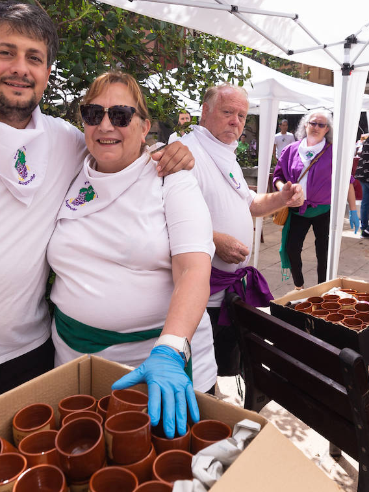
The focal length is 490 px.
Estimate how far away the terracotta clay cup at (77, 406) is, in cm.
121.0
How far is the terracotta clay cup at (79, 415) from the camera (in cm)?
112.1
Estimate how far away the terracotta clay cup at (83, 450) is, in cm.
103.4
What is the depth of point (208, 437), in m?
1.08
